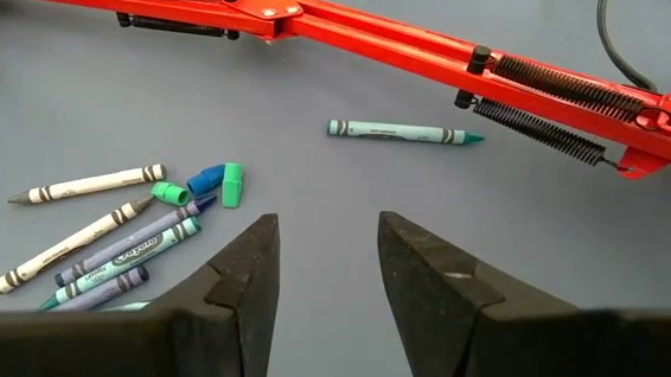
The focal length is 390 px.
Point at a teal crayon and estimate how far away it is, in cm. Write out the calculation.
Pixel: (343, 128)
Edges: (327, 127), (483, 138)
Span in pixels = sqrt((483 - 327)^2 + (138 - 127)^2) = 156 px
True span: about 9.0 cm
Depth = focal length * true span / span in pixels = 390 * 9.0 / 156 = 22.5 cm
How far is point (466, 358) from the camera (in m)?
0.061
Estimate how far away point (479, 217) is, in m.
0.206
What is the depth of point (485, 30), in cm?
25.9
